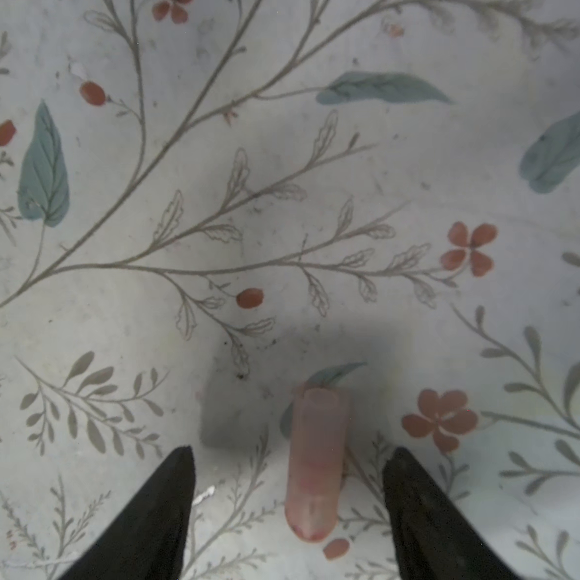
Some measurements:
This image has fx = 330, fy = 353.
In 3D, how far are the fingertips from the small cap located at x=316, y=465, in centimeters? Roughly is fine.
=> 1 centimeter.
